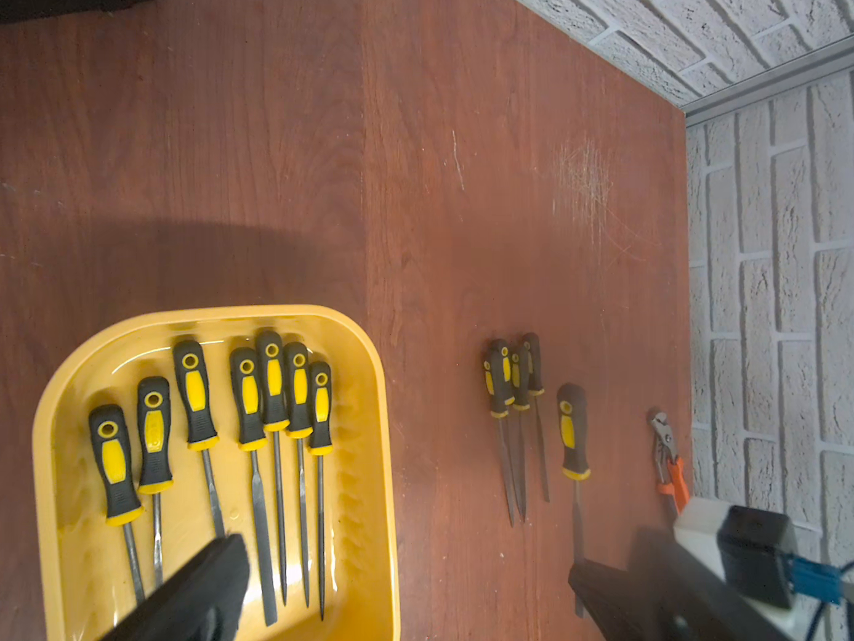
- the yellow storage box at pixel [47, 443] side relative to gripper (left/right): Left.
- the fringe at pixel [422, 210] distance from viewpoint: No fringe in this image.
